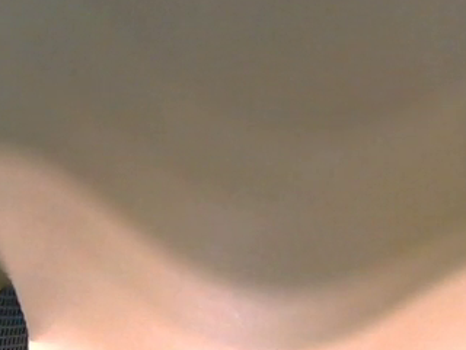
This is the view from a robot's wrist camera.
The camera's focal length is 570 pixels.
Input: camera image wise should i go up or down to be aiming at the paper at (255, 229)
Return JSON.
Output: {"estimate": "up"}
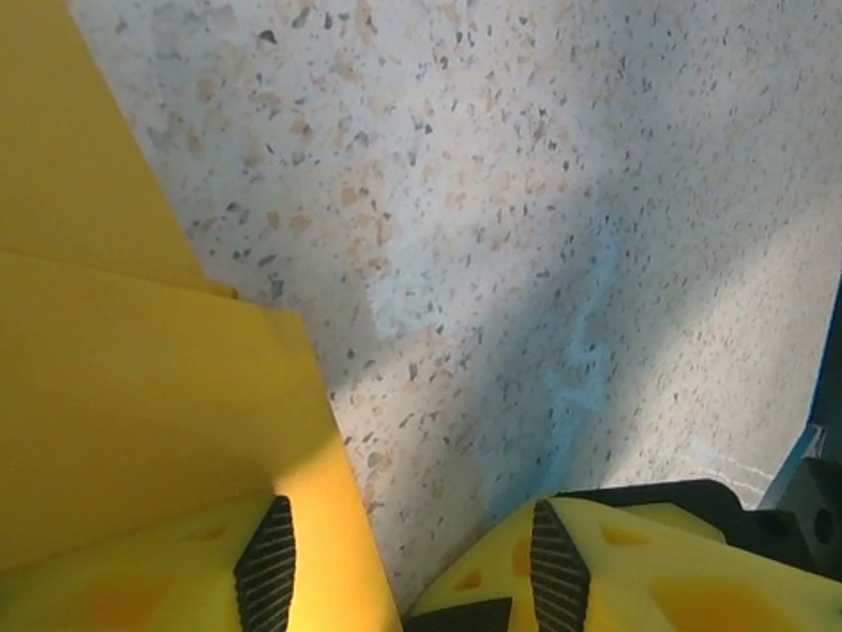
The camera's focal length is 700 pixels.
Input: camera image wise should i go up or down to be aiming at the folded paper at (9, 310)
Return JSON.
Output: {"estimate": "up"}
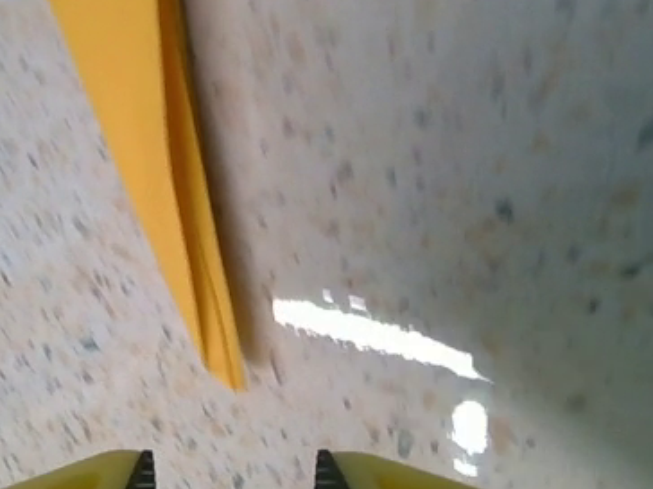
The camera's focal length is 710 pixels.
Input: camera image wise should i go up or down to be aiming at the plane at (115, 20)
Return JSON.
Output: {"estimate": "up"}
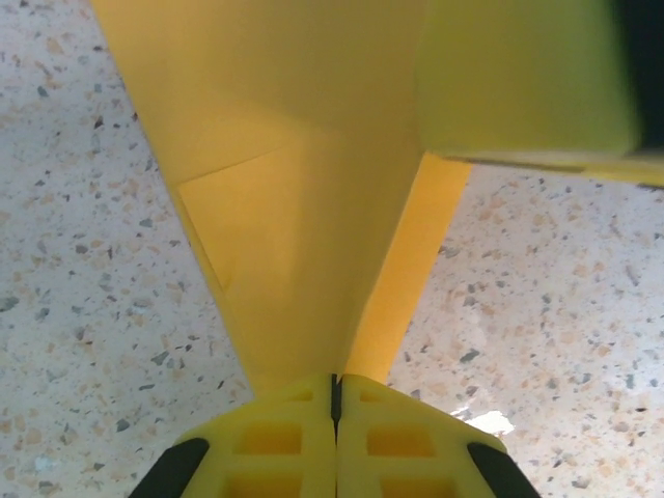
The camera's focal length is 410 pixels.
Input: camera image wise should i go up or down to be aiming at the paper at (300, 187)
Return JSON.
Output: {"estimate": "up"}
